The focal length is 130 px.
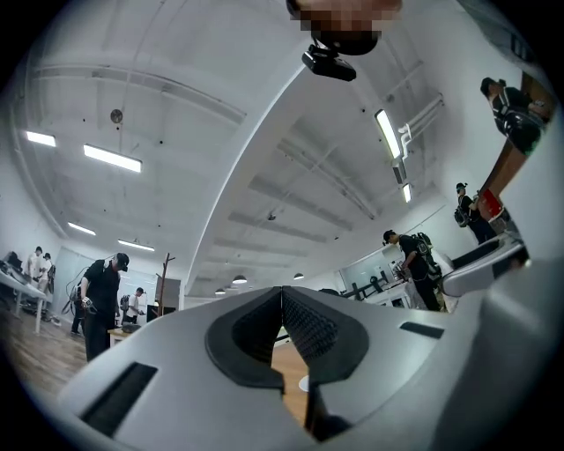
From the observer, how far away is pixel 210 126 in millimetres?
1880

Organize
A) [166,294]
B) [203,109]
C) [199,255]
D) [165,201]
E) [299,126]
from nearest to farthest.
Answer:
[203,109] → [299,126] → [199,255] → [165,201] → [166,294]

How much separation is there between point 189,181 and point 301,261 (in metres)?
6.83

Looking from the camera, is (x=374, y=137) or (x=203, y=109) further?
(x=374, y=137)

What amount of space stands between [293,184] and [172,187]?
10.016 ft

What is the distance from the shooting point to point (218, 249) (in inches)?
197.76

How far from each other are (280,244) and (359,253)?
12.151ft

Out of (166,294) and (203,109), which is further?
(166,294)

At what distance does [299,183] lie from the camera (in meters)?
3.36

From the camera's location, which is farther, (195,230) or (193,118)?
(195,230)

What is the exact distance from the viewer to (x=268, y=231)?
4939 mm

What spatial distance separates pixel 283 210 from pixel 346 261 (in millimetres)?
4318

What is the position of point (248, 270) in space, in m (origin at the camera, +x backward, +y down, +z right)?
(-7.094, 2.635, -1.833)

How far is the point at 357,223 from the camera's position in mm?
5872

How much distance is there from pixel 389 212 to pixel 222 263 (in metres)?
7.91

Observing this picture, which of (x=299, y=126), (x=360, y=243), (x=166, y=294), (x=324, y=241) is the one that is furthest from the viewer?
(x=324, y=241)

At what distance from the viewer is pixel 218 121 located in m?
1.84

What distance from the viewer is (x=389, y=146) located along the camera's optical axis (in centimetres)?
192.4

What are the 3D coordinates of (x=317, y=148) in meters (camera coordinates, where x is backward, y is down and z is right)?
(-2.428, -1.513, 0.735)

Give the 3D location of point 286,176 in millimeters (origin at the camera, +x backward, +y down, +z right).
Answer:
(-3114, -1136, 140)

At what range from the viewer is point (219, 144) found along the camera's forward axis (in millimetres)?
2208

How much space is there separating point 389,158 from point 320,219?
3.07 metres

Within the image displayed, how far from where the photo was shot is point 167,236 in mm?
4031
